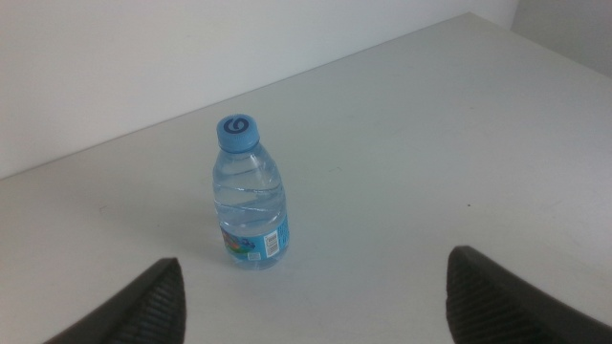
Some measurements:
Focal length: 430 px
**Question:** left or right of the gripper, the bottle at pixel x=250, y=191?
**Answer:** left

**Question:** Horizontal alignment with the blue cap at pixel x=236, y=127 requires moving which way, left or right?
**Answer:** left

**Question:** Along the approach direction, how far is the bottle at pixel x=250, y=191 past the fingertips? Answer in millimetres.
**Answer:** 226 mm

